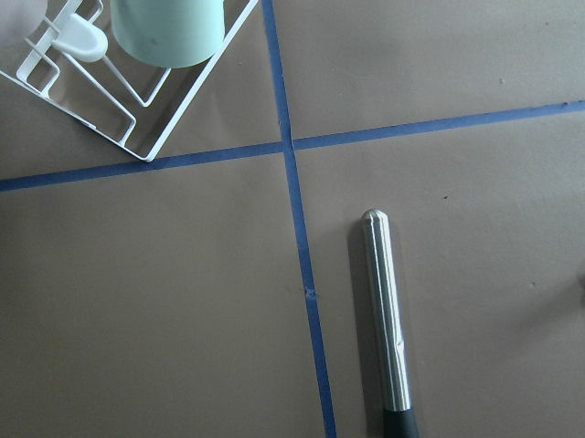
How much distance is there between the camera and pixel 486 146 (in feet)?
1.276

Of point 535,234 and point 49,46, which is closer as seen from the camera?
point 49,46

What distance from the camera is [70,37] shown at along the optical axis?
0.711 ft

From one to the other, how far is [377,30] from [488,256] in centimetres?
22.9

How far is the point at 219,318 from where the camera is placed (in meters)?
0.371

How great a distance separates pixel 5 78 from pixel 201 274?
0.238 metres

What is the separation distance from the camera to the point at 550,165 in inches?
15.44

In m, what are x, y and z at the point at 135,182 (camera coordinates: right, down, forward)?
(-0.136, -0.033, 0.368)

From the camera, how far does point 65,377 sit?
1.185 ft

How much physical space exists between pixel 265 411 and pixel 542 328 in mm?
263

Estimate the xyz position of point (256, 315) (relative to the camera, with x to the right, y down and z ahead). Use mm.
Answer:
(-32, 82, 373)

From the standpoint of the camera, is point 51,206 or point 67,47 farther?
point 51,206

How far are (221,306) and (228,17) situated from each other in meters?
0.254

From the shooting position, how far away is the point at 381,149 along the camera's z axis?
38.3 centimetres

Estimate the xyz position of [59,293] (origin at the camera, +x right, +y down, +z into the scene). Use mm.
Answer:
(-199, 62, 362)

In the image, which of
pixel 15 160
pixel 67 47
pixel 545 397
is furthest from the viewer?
pixel 545 397

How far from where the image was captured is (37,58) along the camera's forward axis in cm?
36.0

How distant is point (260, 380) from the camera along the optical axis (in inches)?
14.64

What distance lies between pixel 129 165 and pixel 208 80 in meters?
0.102

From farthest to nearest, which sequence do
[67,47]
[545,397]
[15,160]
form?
[545,397]
[15,160]
[67,47]

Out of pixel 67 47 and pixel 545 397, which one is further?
pixel 545 397

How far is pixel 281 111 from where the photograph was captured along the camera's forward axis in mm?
378

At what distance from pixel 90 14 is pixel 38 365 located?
305 mm
